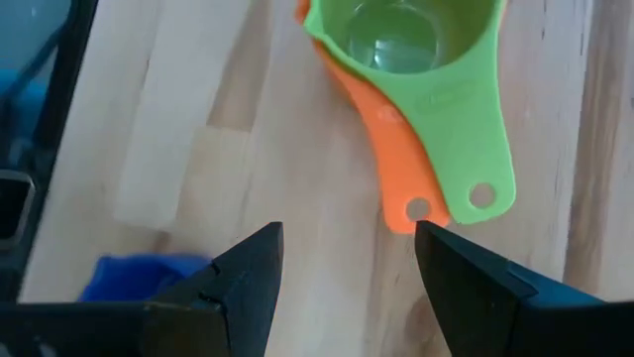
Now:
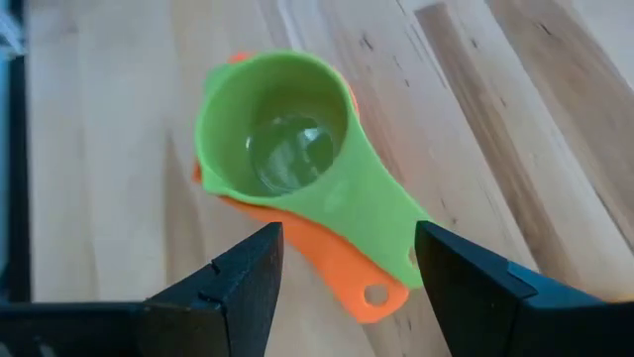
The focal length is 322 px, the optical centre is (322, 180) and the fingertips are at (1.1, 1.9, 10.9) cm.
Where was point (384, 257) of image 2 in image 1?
[449, 179]
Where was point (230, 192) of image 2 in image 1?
[328, 41]
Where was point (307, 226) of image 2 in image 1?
[388, 109]
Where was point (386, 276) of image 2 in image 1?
[439, 198]
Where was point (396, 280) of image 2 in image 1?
[446, 206]
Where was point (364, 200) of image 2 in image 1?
[460, 115]
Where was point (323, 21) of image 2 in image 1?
out of view
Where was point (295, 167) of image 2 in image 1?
[391, 55]
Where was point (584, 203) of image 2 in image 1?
out of view
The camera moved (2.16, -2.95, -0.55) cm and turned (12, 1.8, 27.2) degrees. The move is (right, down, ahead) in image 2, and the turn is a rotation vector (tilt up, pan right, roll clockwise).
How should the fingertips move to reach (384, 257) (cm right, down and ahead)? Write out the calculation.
In image 1: (449, 179)
Lens distortion: small
With the camera's turn undone = (449, 179) rotated by (-12, -1.8, -27.2) degrees = (439, 189)
Shift in y = 189 − 257 = -68 px
Pixels from centre = 189 − 180 = 9 px
Depth = (focal length × move down − pixels from centre × move ahead) ÷ shift = (322 × (-2.95) − 9 × (-0.55)) ÷ (-68) = (-949.9 − (-4.95)) ÷ (-68) = -944.95 ÷ (-68) = 13.9 cm
Right of the camera = (x − centre x) × depth ÷ focal length = (384 − 322) × 13.9 ÷ 322 = 2.7 cm
Down from the camera = (y − centre y) × depth ÷ focal length = (257 − 180) × 13.9 ÷ 322 = 3.3 cm
Offset = (right, down, depth) − fingertips = (2.7, 3.3, 13.9) − (1.1, 1.9, 10.9) = (1.6, 1.4, 3.0) cm
Between the fingers? no
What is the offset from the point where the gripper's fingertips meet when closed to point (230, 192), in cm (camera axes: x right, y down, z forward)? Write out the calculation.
In image 1: (328, 41)
Lens distortion: small
With the camera's turn undone = (328, 41) rotated by (-12, -1.8, -27.2) degrees = (273, 127)
Shift in y = 127 − 192 = -65 px
Pixels from centre = 127 − 180 = -53 px
Depth = (focal length × move down − pixels from centre × move ahead) ÷ shift = (322 × (-2.95) − (-53) × (-0.55)) ÷ (-65) = (-949.9 − 29.15) ÷ (-65) = -979.05 ÷ (-65) = 15.1 cm
Right of the camera = (x − centre x) × depth ÷ focal length = (230 − 322) × 15.1 ÷ 322 = -4.3 cm
Down from the camera = (y − centre y) × depth ÷ focal length = (192 − 180) × 15.1 ÷ 322 = 0.6 cm
Offset = (right, down, depth) − fingertips = (-4.3, 0.6, 15.1) − (1.1, 1.9, 10.9) = (-5.4, -1.3, 4.2) cm
Between the fingers? no
